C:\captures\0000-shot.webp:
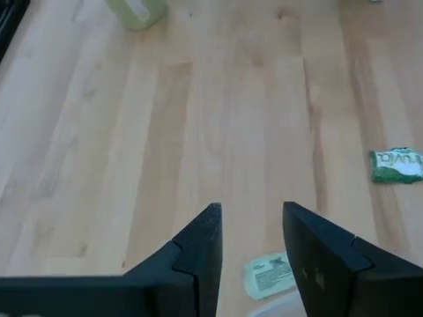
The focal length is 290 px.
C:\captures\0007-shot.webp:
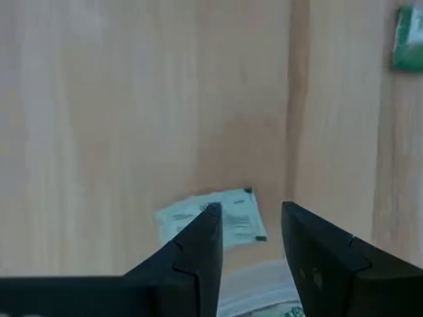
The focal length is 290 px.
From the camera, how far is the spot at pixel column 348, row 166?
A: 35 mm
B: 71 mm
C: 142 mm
C

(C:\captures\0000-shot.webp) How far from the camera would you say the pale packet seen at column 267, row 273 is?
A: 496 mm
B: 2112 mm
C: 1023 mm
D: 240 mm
D

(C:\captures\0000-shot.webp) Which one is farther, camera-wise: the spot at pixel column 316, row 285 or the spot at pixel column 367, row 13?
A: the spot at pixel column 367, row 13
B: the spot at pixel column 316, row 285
A

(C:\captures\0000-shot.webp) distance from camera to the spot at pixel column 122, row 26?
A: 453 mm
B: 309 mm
A

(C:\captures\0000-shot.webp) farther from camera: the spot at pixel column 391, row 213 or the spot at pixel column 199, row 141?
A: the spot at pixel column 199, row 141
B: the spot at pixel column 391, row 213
A

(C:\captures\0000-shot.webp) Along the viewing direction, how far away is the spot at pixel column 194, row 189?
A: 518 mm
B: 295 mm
B

